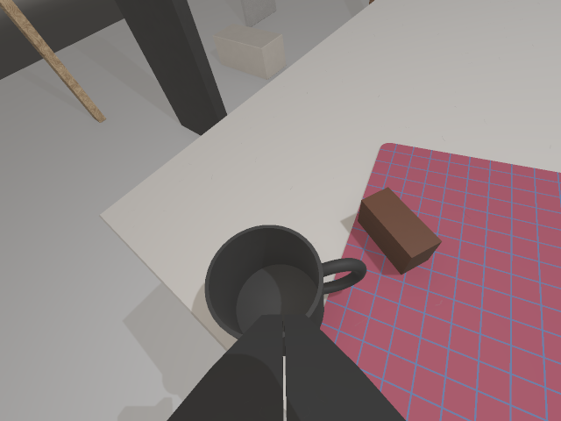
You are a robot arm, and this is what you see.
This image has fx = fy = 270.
**Work out how far the block at pixel (397, 231) is from the camera's viewpoint.**
24 cm

**In this image, is the surface at (521, 40) over 90 cm away from the camera? True or false?**
False

**What is the Euclidean distance between the surface at (427, 63) and the block at pixel (397, 231)?**
36 cm

**How far from the surface at (530, 122) is the mug at pixel (272, 278)?**
38 cm

**Please tell me the depth of the mug at pixel (272, 278) as seen from the camera.**
26 cm

**Please give distance of the surface at (521, 40) from the surface at (471, 403).**
56 cm

**how far away is the surface at (202, 132) from the camera in this shot**
188 cm

